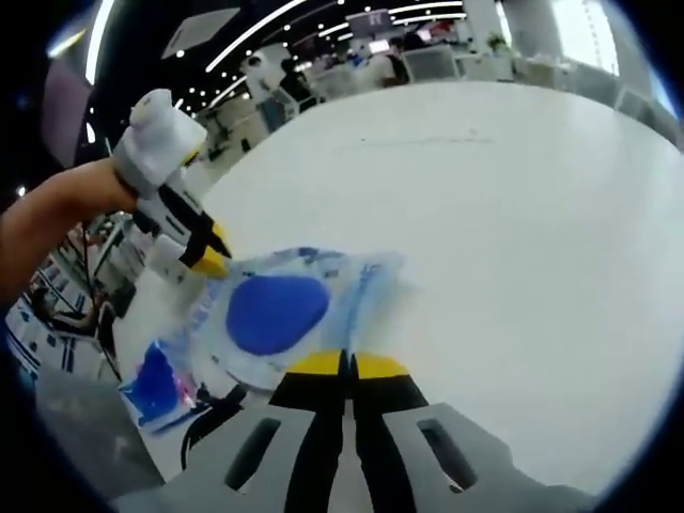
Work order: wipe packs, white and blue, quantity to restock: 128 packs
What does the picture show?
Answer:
A gripper with yellow-tipped jaws holds a white and blue plastic packet over a white table in an office, while a second gripper on a person's arm reaches in from the left.
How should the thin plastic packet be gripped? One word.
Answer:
Gently
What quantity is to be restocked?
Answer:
128 packs
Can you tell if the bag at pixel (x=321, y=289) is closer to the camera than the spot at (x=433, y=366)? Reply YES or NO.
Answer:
NO
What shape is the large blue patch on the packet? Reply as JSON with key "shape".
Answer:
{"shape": "oval"}
